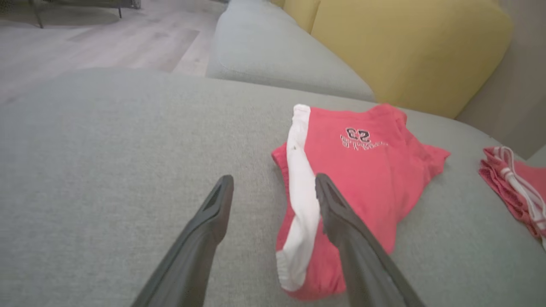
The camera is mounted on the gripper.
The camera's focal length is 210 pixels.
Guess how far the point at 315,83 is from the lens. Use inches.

25.0 in

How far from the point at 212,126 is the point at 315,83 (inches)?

18.3 in

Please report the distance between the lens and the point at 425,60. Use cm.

61.6 cm

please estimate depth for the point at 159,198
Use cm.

18.2 cm

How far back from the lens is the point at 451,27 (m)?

0.558 m

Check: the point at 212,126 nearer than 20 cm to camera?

No

